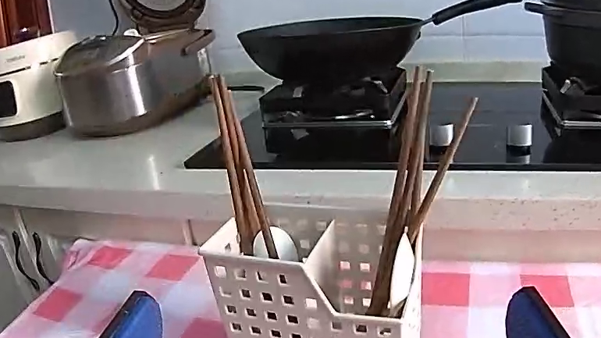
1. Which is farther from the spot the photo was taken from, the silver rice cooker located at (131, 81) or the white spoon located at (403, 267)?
The silver rice cooker is the farther one.
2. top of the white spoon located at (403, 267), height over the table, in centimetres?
It reaches 13.8 cm.
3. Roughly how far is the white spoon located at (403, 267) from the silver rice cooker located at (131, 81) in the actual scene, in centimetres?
They're about 69.6 cm apart.
